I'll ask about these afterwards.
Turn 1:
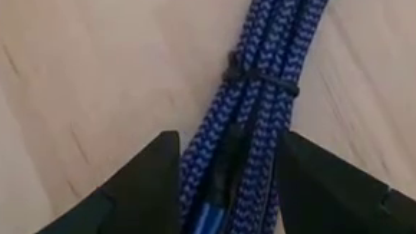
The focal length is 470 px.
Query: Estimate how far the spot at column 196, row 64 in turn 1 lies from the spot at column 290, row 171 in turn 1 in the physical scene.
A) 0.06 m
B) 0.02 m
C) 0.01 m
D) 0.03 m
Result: A
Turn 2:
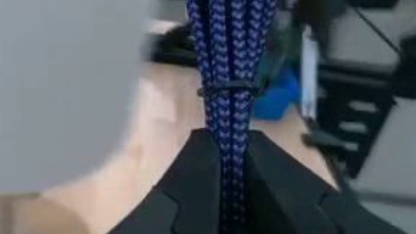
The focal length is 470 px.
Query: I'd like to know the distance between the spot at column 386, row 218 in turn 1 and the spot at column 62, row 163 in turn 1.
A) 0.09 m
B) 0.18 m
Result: A
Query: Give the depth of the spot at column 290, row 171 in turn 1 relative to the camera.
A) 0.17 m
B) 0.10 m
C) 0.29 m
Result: B
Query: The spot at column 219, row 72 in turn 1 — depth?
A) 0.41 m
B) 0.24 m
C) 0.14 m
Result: C
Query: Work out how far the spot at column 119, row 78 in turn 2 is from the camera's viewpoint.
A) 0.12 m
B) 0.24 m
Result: B
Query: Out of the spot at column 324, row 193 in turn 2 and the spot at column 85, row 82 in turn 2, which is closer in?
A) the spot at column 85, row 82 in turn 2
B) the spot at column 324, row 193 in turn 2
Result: B
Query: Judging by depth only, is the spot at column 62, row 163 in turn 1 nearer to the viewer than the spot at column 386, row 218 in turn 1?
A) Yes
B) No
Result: B
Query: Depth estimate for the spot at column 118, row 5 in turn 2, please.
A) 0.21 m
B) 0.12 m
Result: A
